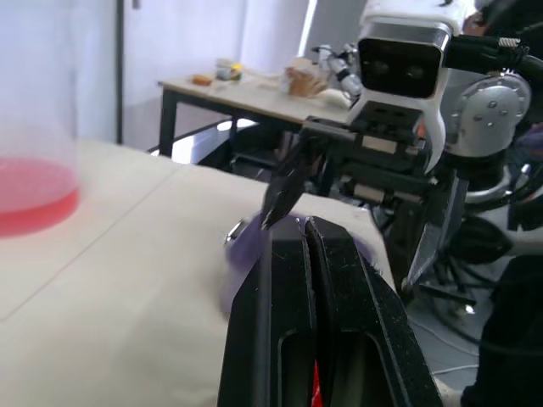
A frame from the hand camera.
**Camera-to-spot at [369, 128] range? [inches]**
7.3in

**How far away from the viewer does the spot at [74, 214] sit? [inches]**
17.9in

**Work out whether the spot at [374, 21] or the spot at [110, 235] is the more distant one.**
The spot at [110, 235]

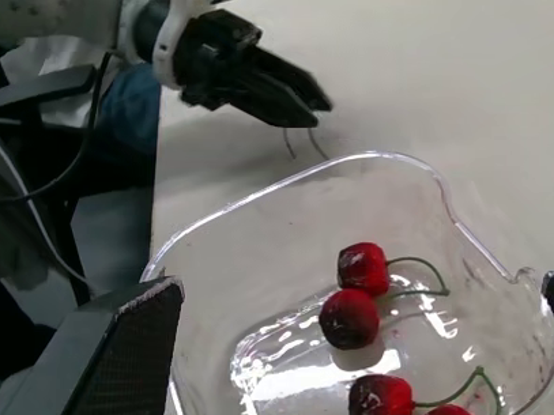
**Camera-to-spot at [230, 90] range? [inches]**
14.6in

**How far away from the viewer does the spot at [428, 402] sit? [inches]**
9.6in

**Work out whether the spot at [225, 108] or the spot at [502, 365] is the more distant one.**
The spot at [225, 108]

